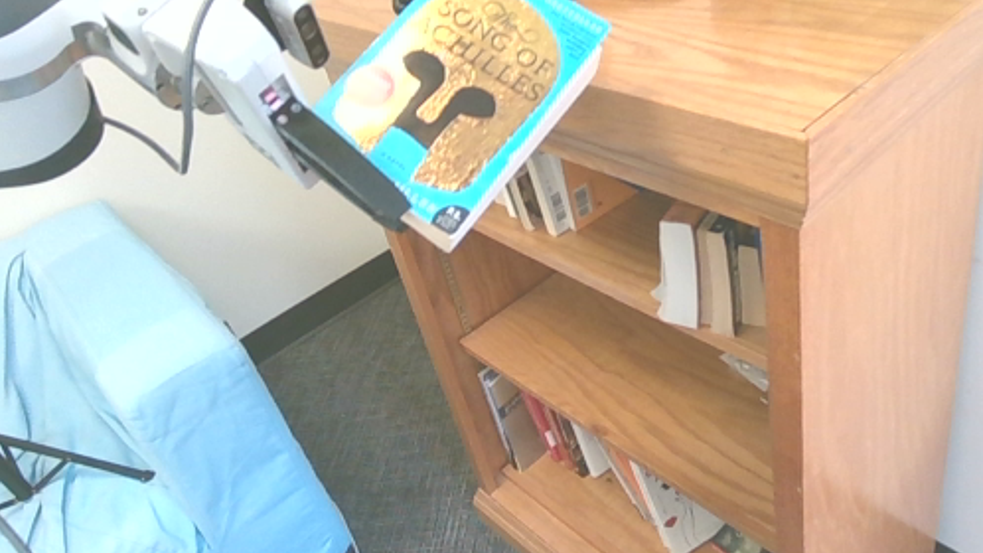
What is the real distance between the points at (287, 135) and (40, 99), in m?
0.161
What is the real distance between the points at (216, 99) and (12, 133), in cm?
12.5
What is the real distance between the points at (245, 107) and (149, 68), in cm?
7.4
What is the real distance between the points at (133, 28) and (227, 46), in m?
0.074
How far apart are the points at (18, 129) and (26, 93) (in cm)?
3.3
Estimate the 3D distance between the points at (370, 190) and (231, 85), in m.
0.103
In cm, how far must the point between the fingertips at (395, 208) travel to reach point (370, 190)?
2.4
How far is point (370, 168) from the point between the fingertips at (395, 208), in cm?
3.2
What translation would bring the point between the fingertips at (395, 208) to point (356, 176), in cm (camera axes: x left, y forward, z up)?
2.1, -1.8, 2.1
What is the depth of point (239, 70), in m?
0.440
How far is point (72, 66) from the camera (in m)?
0.514
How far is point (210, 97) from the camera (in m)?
0.534
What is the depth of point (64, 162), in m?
0.554
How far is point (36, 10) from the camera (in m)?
0.465
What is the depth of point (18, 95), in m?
0.486
